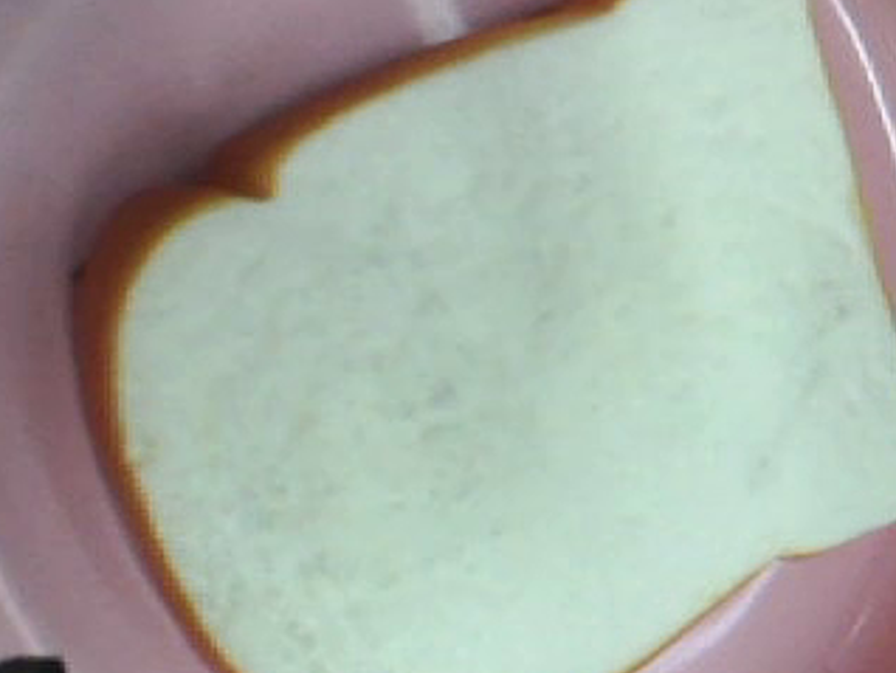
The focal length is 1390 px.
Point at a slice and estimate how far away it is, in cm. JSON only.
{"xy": [502, 353], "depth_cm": 20.7}
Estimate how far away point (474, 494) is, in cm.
20.9
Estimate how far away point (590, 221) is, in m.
0.21
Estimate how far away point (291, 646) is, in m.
0.20
